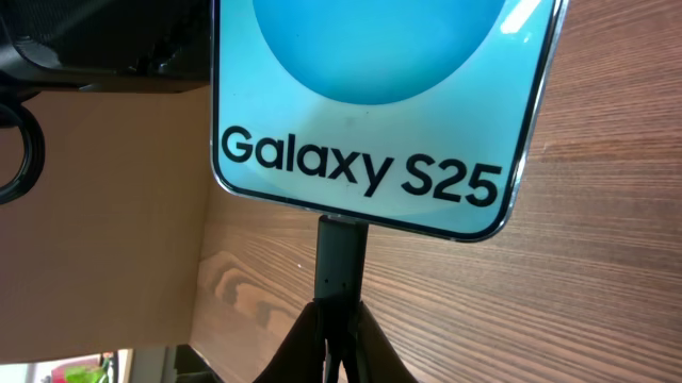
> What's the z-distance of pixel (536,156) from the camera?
Somewhere near 0.293 m.
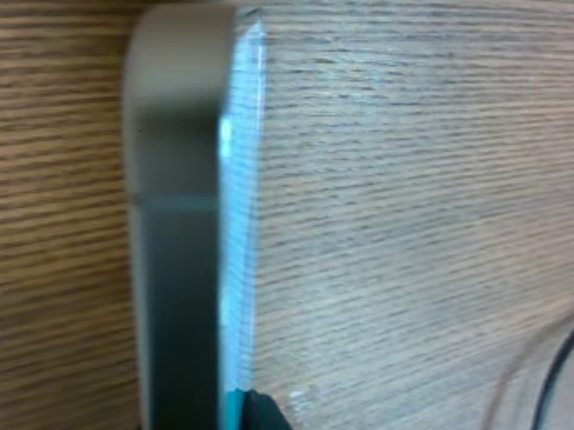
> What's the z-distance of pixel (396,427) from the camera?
Somewhere near 0.182 m.
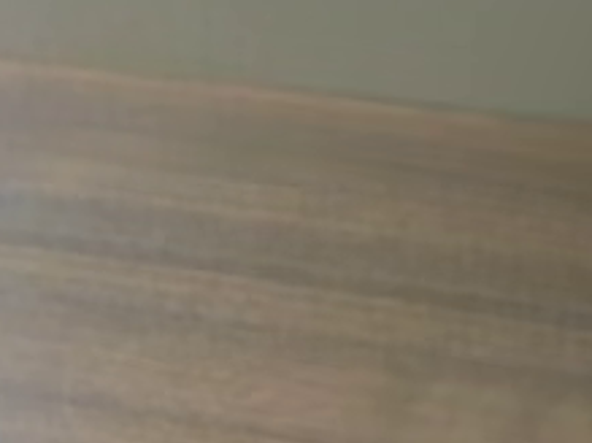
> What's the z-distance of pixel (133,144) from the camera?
Somewhere near 0.570 m.
